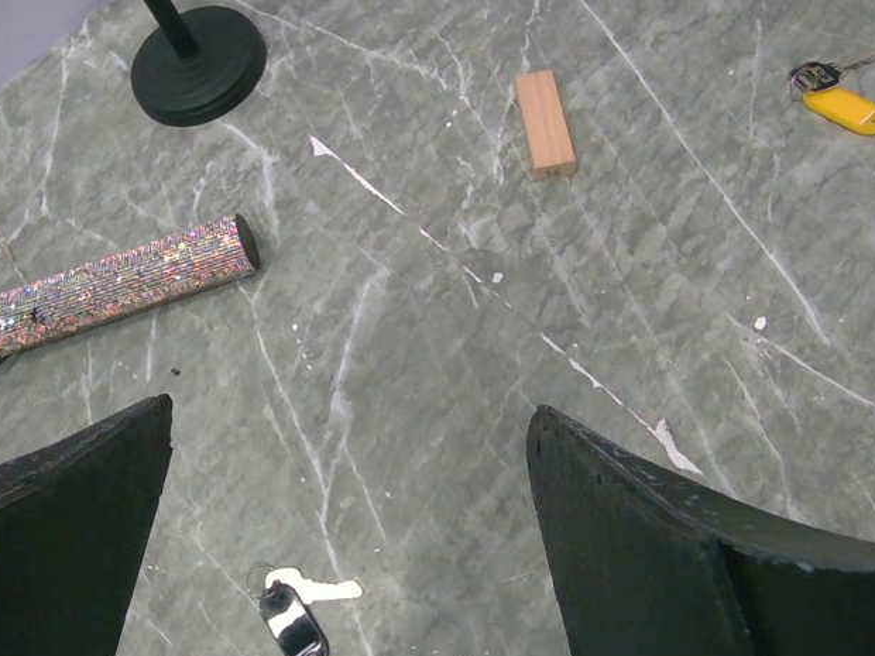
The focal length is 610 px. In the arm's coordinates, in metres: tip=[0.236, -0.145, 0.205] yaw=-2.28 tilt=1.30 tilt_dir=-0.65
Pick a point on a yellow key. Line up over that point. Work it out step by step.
Yellow key: pixel (837, 105)
Where the gripper would land: (437, 518)
Error right in the image ~ 0.245 m
Error up in the image ~ 0.230 m
Image right, in the arm's axes = (cos(yaw), sin(yaw)) = (cos(-2.28), sin(-2.28)) = (-0.651, -0.759)
Image up, in the arm's axes = (-sin(yaw), cos(yaw)) = (0.759, -0.651)
Move = error right * image right + error up * image up = 0.245 * (-0.651, -0.759) + 0.230 * (0.759, -0.651) = (0.015, -0.336) m
Target = tip + move = (0.236, -0.145) + (0.015, -0.336) = (0.251, -0.481) m
Distance to move = sqrt(0.015**2 + (-0.336)**2) = 0.336 m
Lined up before the move (within 0.02 m)? 0.336 >= 0.02, so no
